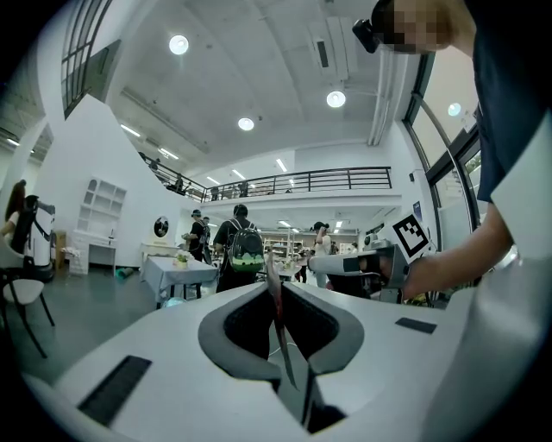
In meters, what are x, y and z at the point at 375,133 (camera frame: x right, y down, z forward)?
(3.641, -3.181, 3.610)

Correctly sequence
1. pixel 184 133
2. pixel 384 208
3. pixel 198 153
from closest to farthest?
pixel 384 208, pixel 184 133, pixel 198 153

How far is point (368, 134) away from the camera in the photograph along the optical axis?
13.727 feet

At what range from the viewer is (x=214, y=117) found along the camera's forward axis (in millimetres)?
4557

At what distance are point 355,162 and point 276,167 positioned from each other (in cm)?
408.4

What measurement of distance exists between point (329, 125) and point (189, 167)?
8.693m

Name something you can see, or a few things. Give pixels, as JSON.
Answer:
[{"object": "tea bag", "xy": [278, 305]}]

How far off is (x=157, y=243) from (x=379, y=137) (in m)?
8.354

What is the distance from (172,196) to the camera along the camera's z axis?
3.669 meters

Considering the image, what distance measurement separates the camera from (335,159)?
4.728 meters

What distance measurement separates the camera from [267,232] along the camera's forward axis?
24.290ft

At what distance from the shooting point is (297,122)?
16.258ft

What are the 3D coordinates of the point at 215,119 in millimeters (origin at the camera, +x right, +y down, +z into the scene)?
(-2734, -4451, 4657)

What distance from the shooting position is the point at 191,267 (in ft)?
4.694

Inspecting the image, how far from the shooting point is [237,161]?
6.368 metres

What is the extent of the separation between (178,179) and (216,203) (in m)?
2.340

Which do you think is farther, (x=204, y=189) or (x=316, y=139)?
(x=204, y=189)
